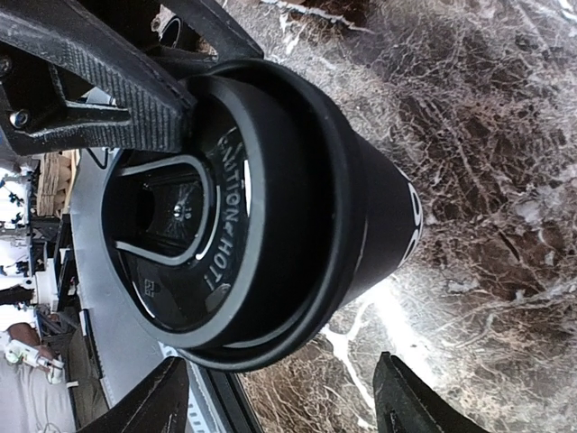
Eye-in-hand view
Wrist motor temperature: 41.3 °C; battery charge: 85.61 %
In this picture, how far from the camera is the point at (233,176)? Measure in cm. Answer in JSON. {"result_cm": 6.1}
am i right that the point at (435,124) is further from camera than the point at (164,404)
Answer in JSON. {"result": true}
Under 10 centimeters from the camera, the point at (283,125)? Answer in JSON. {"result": true}
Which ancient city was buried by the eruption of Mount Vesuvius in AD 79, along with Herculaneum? Pompeii
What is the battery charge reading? 85.61 %
In this picture, how far from the camera is the lidded cup at pixel (297,226)? Measure in cm. Answer in JSON. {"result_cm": 5.8}
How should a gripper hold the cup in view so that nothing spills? Gently, keeping it upright
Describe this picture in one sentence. A black cup with a black plastic lid is seen close up beside black gripper parts, over a brown marbled surface with white veins, with a cluttered area at the left.
